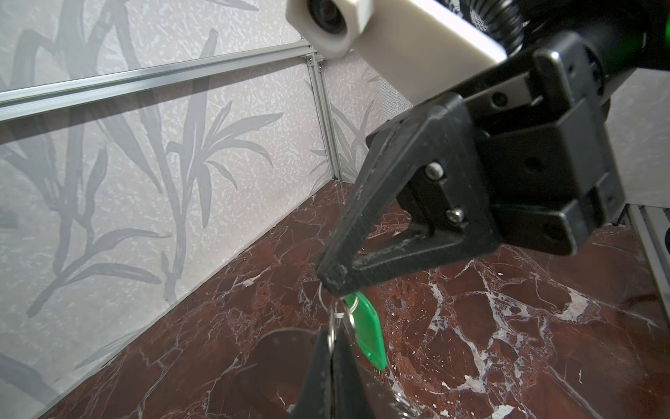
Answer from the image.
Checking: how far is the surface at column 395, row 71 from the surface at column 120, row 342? 64.2 centimetres
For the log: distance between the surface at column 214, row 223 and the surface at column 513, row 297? 62.1 centimetres
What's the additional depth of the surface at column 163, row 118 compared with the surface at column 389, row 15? 37.1 centimetres
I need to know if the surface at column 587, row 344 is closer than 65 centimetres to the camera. yes
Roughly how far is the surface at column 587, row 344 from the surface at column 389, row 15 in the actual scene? 43.3 centimetres
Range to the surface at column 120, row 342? 45.9 centimetres
